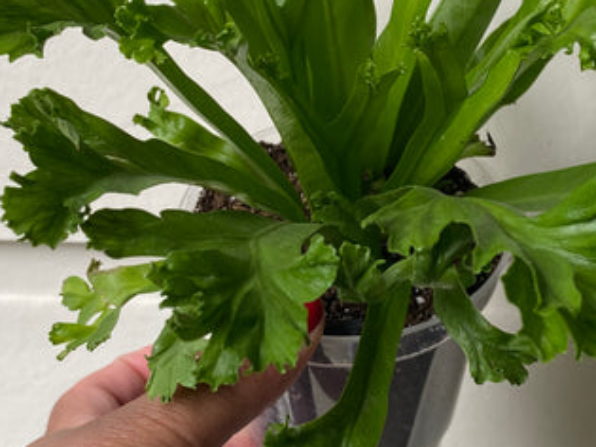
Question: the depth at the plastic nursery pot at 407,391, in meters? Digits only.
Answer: 0.589

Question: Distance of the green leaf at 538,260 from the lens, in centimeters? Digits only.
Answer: 48.2

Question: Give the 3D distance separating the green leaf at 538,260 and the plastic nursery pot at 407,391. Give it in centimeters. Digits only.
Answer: 12.4

